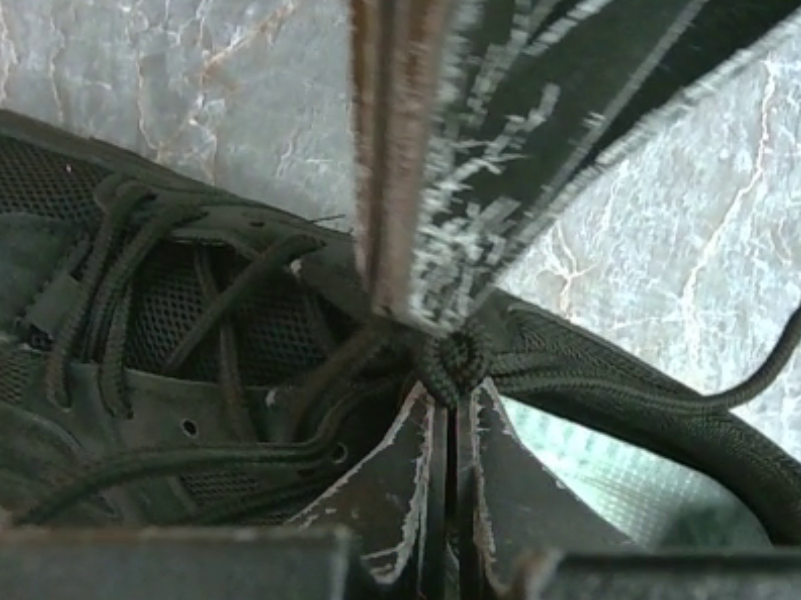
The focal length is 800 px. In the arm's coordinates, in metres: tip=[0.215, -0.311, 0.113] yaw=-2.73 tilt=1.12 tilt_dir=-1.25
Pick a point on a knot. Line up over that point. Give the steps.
Knot: at (454, 364)
Where the gripper would land: (394, 430)
Error right in the picture ≈ -0.001 m
Error up in the picture ≈ 0.005 m
Picture right, in the arm's axes = (cos(yaw), sin(yaw)) = (cos(-2.73), sin(-2.73)) = (-0.916, -0.400)
Picture up, in the arm's axes = (-sin(yaw), cos(yaw)) = (0.400, -0.916)
Move = error right × picture right + error up × picture up = -0.001 × (-0.916, -0.400) + 0.005 × (0.400, -0.916) = (0.003, -0.004) m
New position = tip + move = (0.215, -0.311) + (0.003, -0.004) = (0.218, -0.315) m
Distance to move = √(0.003² + (-0.004)²) = 0.005 m
Lined up before the move (within 0.02 m)? 0.005 < 0.02, so yes
